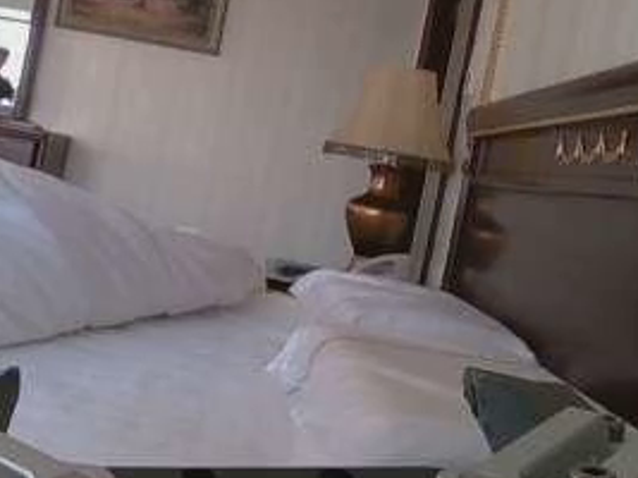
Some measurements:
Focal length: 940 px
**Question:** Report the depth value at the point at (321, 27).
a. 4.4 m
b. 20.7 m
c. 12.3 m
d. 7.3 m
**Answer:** a

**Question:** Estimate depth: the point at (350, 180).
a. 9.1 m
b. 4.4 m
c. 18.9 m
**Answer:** b

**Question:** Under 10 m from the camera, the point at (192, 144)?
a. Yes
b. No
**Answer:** a

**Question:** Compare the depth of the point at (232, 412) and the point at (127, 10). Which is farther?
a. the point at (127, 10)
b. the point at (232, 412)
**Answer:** a

